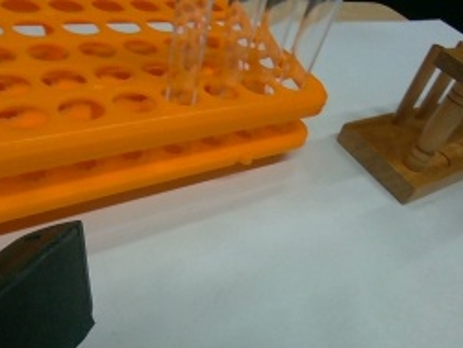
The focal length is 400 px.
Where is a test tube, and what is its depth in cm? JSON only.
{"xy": [195, 37], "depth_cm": 16.9}
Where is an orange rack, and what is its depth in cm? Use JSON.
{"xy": [21, 124], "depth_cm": 15.5}
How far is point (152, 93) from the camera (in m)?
0.18
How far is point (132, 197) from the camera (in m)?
0.20
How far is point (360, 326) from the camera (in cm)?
18.6
